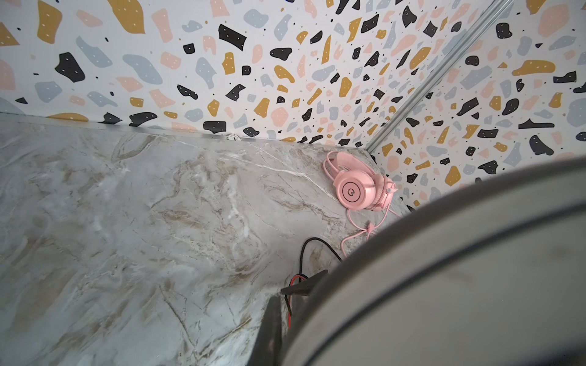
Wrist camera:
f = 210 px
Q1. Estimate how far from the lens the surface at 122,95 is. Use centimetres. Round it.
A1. 38 centimetres

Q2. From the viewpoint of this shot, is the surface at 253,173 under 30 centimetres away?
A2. No

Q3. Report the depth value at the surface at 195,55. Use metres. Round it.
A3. 0.38 metres

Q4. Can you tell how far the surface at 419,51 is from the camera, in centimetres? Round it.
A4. 60 centimetres

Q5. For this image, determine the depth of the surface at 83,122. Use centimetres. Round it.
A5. 38 centimetres

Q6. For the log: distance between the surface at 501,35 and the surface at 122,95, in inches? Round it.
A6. 38 inches

